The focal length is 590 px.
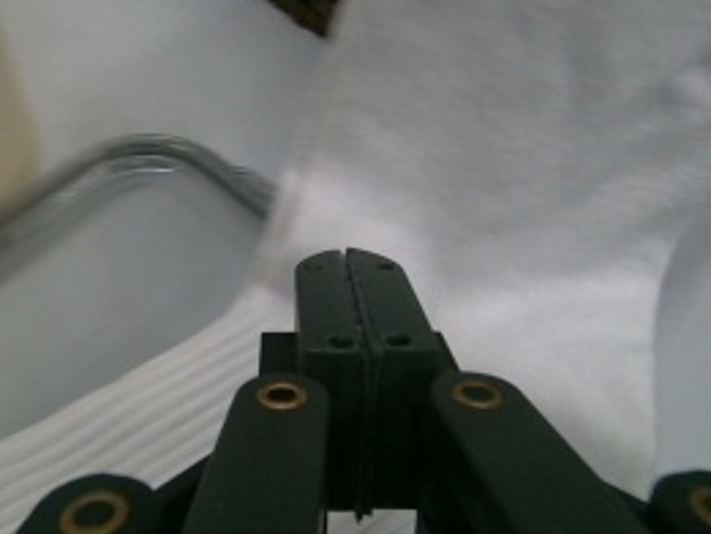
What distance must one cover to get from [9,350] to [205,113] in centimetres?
9.3

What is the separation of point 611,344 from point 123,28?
0.185 meters

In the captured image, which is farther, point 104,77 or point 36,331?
point 104,77

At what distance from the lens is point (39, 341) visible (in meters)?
0.139

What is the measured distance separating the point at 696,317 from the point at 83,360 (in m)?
0.163

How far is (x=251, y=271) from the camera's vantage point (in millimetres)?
158

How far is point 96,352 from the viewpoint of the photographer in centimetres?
14.1

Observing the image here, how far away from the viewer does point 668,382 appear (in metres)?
0.162

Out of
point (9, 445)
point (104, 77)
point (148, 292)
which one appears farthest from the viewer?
point (104, 77)

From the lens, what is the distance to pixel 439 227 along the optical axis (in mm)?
141

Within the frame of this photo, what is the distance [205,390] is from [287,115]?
94mm

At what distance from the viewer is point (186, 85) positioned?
191 mm

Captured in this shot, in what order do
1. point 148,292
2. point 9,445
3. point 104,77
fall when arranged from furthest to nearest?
1. point 104,77
2. point 148,292
3. point 9,445

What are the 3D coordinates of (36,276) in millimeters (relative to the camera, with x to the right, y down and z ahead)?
(-85, 3, 148)

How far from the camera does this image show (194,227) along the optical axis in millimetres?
163

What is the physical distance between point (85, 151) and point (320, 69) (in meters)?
0.083

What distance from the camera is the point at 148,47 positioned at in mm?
197

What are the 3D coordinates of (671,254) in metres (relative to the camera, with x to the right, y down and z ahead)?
(0.090, -0.004, 0.183)

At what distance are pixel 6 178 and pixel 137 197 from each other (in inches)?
1.38

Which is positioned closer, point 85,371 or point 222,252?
point 85,371

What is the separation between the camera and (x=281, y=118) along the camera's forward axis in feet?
0.620

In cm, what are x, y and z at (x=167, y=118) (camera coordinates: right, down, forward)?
(-6.0, -4.7, 18.2)

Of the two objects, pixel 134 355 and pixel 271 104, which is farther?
pixel 271 104
